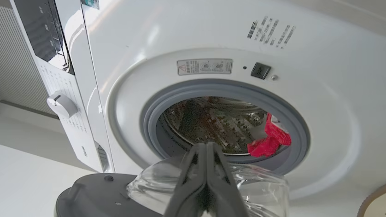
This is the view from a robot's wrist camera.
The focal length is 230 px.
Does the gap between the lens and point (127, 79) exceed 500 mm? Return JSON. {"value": false}
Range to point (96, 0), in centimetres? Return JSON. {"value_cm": 27}
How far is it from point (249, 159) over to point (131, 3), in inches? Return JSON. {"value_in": 18}
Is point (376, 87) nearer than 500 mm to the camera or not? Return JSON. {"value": true}
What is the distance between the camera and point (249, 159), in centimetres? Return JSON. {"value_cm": 58}
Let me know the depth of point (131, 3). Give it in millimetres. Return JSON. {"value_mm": 264}
